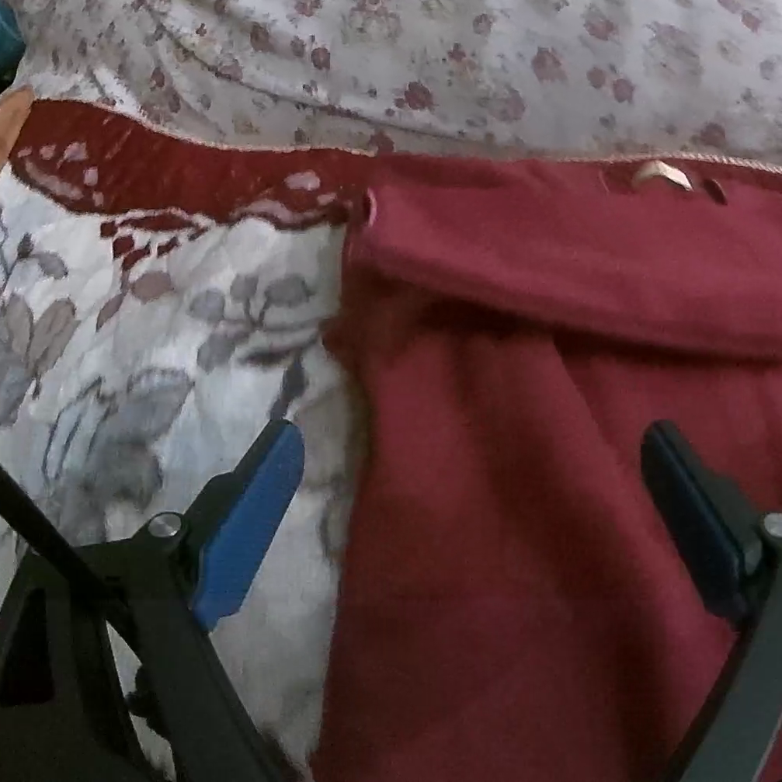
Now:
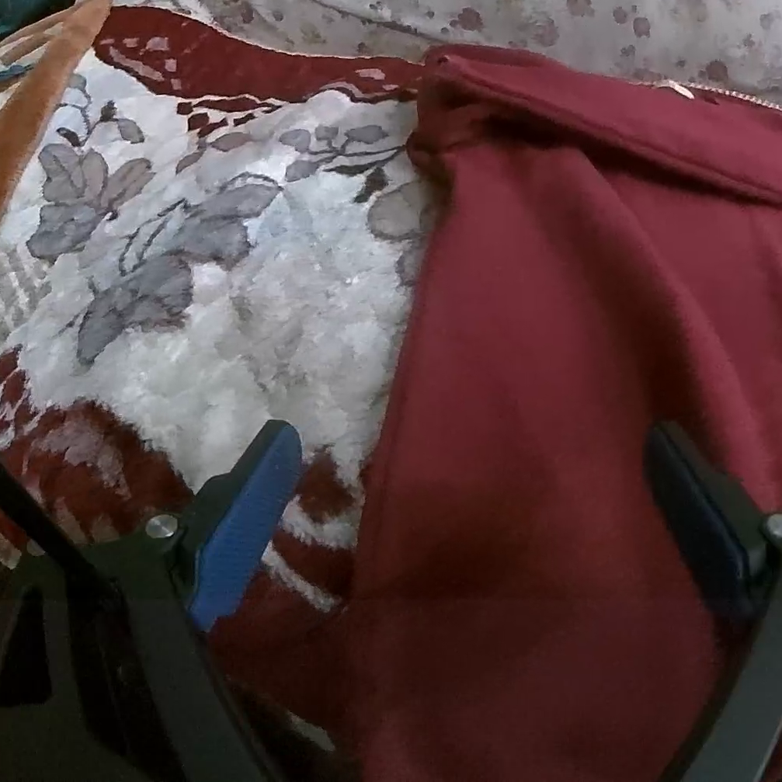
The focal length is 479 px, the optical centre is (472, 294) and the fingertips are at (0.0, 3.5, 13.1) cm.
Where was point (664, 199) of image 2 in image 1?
[654, 383]
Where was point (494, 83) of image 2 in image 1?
[429, 258]
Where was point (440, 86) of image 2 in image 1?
[358, 267]
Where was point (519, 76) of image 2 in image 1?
[469, 222]
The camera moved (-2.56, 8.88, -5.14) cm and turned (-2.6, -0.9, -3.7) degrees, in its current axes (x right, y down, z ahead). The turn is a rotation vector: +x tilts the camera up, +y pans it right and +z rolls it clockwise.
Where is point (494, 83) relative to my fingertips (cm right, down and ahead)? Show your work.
Same point in image 1: (429, 258)
Lens distortion: too large to triangulate
Depth ~ 23.6 cm
Right of the camera ~ 1.1 cm
Down from the camera ~ -11.2 cm
Offset = (right, down, depth) - fingertips = (1.1, -11.2, 23.6) - (0.0, 3.5, 13.1) = (1.1, -14.7, 10.5) cm
Between the fingers? no
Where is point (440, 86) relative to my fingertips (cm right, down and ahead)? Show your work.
Same point in image 1: (358, 267)
Lens distortion: too large to triangulate
Depth ~ 24.0 cm
Right of the camera ~ -1.7 cm
Down from the camera ~ -11.2 cm
Offset = (right, down, depth) - fingertips = (-1.7, -11.2, 24.0) - (0.0, 3.5, 13.1) = (-1.7, -14.7, 10.9) cm
Between the fingers? no
